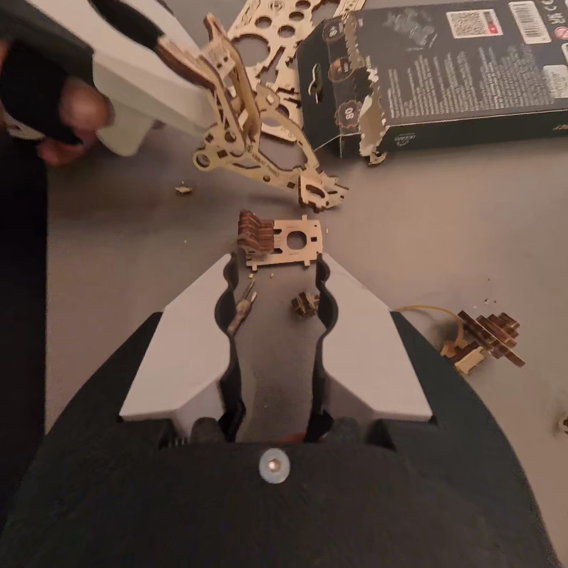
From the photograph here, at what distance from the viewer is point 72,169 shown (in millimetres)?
189

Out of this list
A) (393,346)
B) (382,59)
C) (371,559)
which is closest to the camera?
(371,559)

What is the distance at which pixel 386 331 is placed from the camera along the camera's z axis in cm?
8.6

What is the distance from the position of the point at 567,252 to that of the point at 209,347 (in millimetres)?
219

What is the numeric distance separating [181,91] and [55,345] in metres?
0.162

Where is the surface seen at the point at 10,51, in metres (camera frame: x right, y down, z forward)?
(-0.112, -0.094, 0.105)

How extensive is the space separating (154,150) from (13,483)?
22.0 cm

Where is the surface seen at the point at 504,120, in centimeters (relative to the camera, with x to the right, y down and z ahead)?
(13.5, -10.0, 16.6)

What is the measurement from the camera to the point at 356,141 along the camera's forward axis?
0.550ft

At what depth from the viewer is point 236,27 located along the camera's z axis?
212 mm

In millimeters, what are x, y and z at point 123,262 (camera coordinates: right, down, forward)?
(-106, -14, 173)

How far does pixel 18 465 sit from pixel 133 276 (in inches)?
4.76

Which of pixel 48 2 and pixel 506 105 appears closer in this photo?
pixel 48 2

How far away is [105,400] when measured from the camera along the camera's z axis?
0.063 meters

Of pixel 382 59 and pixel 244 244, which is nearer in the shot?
pixel 244 244

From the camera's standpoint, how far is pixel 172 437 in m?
0.061

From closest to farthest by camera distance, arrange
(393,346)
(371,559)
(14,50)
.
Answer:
1. (371,559)
2. (393,346)
3. (14,50)

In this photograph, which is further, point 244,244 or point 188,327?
point 244,244

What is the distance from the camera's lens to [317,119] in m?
0.175

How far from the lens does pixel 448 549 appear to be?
4.2cm

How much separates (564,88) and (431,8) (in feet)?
0.322

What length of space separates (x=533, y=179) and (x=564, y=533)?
0.651 feet

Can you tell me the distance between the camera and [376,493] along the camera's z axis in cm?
4.7
